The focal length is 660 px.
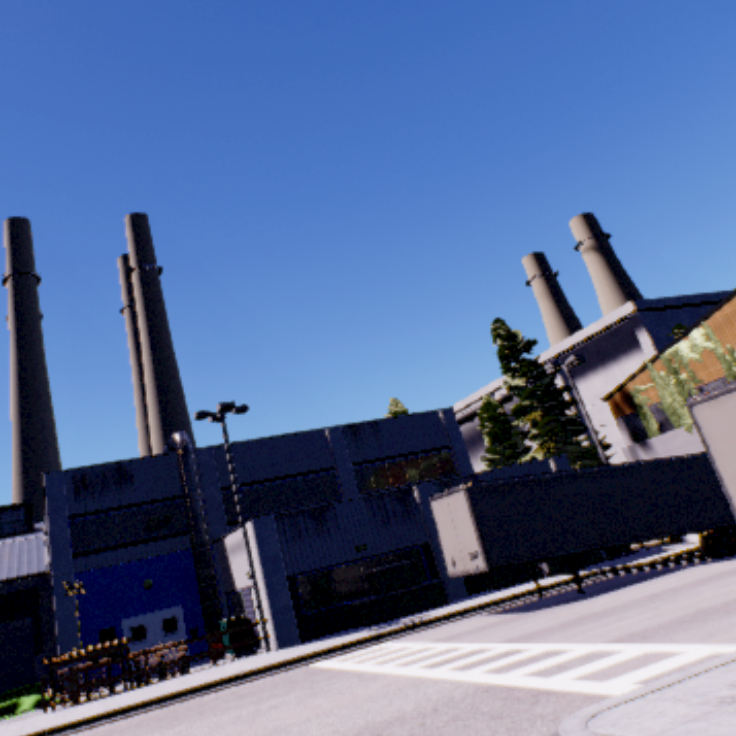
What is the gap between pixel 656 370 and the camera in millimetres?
35656

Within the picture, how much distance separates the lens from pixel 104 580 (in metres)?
32.3

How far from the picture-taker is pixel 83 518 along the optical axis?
32.8 metres

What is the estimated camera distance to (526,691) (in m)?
12.5

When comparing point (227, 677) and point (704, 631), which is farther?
point (227, 677)

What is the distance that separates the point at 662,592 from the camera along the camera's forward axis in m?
20.7

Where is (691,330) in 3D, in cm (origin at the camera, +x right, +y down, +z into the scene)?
(1474, -196, 3361)

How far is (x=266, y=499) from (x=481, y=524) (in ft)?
53.9

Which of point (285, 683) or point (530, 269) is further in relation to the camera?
point (530, 269)

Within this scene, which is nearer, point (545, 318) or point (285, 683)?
point (285, 683)

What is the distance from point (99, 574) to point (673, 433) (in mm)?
28857

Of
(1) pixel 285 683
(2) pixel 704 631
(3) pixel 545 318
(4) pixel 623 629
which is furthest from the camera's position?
(3) pixel 545 318

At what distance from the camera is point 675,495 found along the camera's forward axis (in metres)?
28.2

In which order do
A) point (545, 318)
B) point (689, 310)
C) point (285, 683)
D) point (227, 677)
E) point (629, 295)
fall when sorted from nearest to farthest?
1. point (285, 683)
2. point (227, 677)
3. point (689, 310)
4. point (629, 295)
5. point (545, 318)

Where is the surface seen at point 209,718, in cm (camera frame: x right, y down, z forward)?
(-403, 848, 1677)

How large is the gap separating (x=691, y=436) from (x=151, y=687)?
2633cm

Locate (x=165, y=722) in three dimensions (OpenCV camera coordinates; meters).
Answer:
(-5.38, 9.10, 17.60)

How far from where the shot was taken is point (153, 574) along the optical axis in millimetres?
33408

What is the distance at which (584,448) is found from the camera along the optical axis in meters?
38.9

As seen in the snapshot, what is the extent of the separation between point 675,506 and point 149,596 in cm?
2379

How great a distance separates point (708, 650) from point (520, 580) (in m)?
19.5

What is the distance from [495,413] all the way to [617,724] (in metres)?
55.9

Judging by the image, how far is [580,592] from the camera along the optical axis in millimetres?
24986
